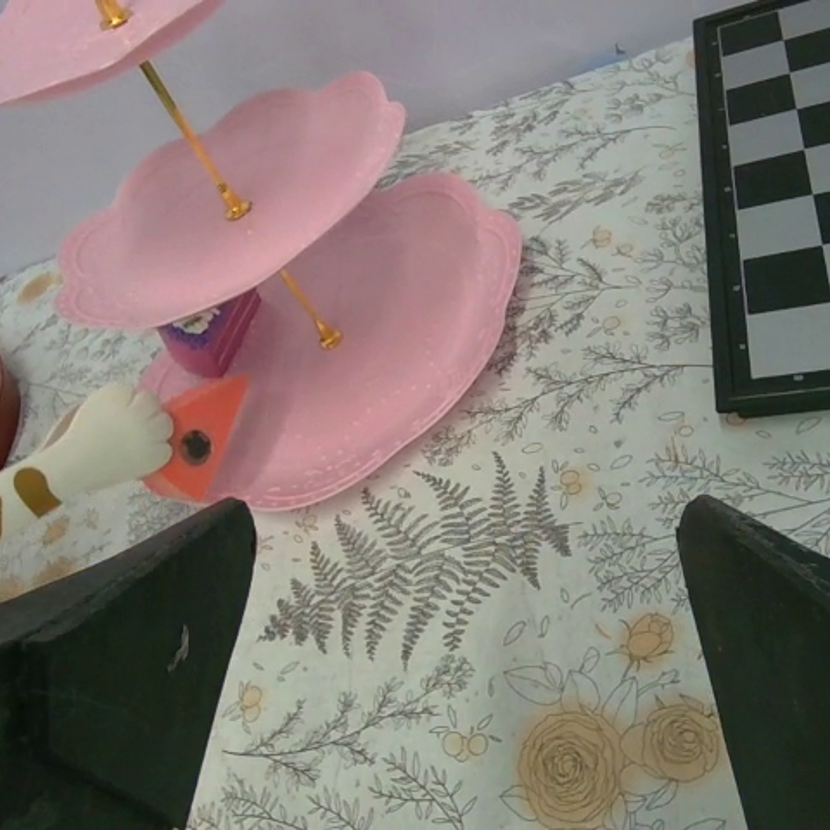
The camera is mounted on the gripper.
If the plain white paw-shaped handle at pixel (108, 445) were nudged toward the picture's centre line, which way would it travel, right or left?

right

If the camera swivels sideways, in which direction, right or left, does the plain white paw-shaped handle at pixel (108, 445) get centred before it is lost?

left

